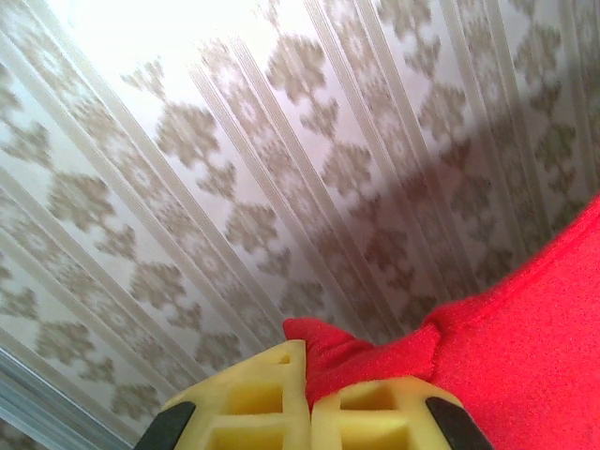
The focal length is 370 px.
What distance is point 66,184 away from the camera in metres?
0.394

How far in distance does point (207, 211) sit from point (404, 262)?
290 mm

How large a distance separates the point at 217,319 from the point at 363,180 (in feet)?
0.894

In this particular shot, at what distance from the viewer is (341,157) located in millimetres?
454

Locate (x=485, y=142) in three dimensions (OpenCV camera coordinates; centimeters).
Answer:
(24.6, -11.3, 49.0)

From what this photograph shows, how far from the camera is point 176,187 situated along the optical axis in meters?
0.422

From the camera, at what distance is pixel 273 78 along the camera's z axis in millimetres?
400

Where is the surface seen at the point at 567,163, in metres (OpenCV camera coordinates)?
(0.390, -0.091, 0.533)

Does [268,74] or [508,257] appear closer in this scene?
[268,74]

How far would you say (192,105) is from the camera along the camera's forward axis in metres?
0.393

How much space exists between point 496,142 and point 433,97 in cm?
12.0

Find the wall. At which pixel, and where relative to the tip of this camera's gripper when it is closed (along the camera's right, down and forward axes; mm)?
[235,141], offset (-79, -131, 324)

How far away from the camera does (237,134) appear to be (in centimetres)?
41.5

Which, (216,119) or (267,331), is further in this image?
(267,331)

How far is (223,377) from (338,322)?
497 mm

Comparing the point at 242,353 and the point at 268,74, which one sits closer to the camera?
the point at 268,74

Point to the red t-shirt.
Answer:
[525, 328]

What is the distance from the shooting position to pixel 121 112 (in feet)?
1.247

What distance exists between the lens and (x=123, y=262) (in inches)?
17.40
